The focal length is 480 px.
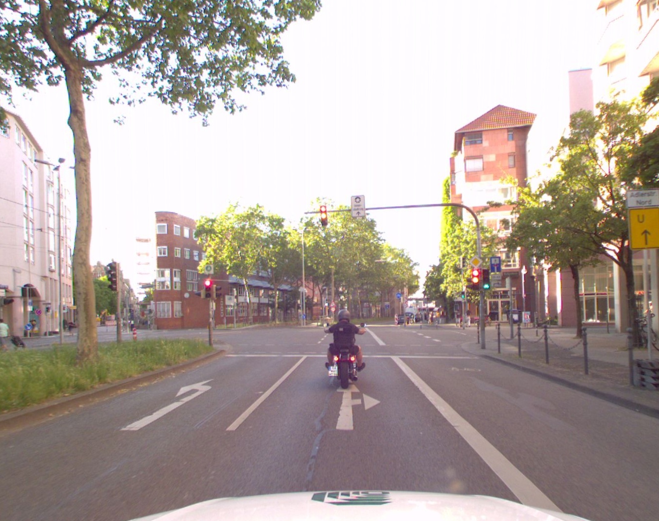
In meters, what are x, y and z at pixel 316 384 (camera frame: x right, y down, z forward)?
(-0.25, 2.64, 10.02)

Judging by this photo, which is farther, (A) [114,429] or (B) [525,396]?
(B) [525,396]

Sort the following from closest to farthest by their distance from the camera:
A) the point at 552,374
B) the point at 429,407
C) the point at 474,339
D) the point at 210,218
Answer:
the point at 429,407
the point at 552,374
the point at 474,339
the point at 210,218

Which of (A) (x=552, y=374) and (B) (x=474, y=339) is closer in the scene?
(A) (x=552, y=374)

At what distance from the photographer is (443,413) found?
22.4 ft

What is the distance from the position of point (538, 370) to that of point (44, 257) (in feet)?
188

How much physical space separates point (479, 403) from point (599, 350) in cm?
924

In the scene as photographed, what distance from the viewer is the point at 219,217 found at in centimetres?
6262

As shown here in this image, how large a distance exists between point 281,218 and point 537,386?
55102 mm

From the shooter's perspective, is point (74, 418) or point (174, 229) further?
point (174, 229)

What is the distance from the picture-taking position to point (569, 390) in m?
8.64

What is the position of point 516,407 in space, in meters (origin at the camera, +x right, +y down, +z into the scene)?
(2.92, 2.26, 7.12)

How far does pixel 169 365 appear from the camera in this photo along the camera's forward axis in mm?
12929

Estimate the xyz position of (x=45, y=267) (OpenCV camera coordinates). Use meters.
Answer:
(-31.68, 1.01, 54.55)

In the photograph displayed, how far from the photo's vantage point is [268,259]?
6912 cm

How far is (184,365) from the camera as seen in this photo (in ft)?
43.4

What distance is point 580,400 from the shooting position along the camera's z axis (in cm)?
756

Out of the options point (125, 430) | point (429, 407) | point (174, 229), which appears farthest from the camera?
point (174, 229)

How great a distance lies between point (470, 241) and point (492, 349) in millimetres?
33051

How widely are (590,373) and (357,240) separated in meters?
52.5

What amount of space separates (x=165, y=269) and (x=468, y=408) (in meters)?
70.5

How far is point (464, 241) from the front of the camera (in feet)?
159

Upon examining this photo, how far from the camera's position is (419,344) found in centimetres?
2055
